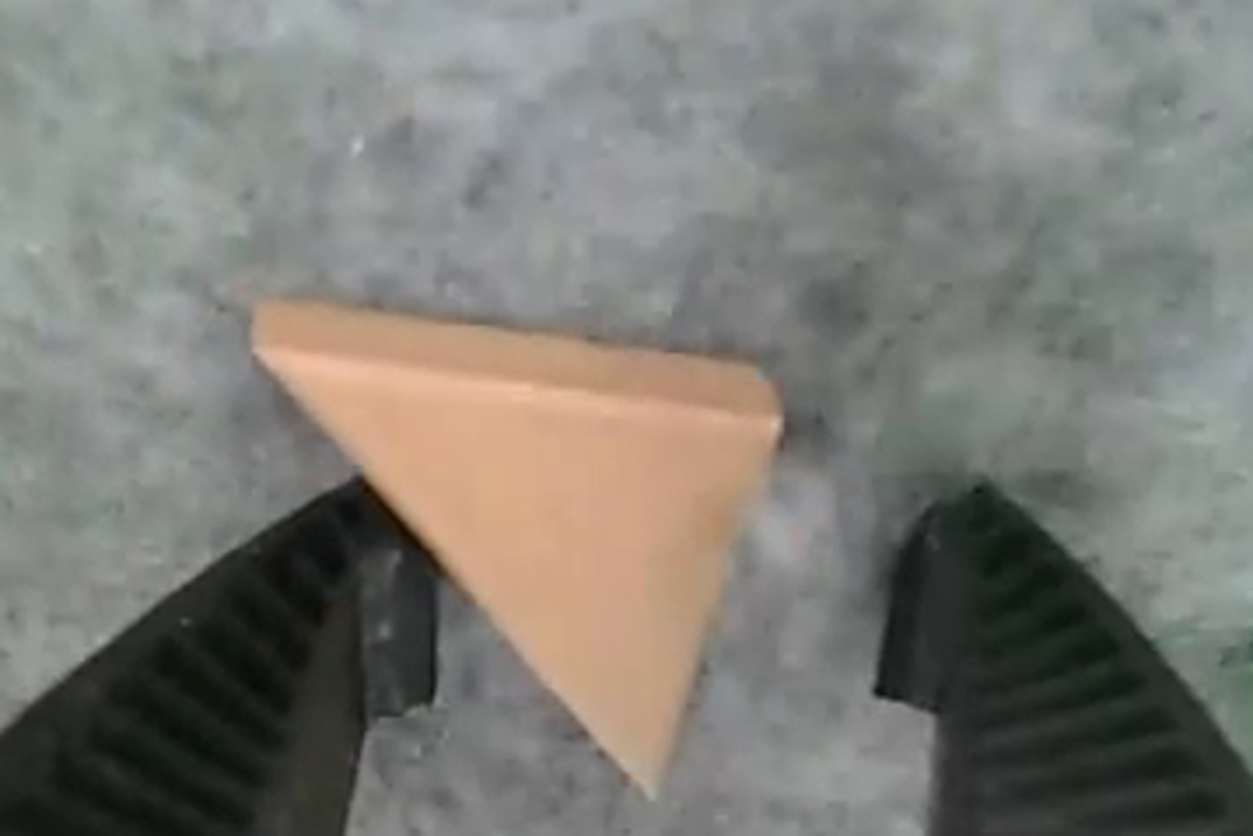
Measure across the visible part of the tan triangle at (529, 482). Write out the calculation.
Physical size ≈ 2.3 cm
Edges: (440, 561), (677, 354)
Size in the image = √((677 − 440)² + (561 − 354)²) = 315 px
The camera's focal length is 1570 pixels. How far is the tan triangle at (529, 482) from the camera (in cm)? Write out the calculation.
Depth = focal length × physical size / size in the image = 1570 × 2.3 / 315 = 11.5 cm
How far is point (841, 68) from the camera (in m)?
0.10
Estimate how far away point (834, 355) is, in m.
0.11
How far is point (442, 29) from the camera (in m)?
0.10
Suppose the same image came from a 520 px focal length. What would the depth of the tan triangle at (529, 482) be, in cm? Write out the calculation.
Depth = focal length × physical size / size in the image = 520 × 2.3 / 315 = 3.8 cm
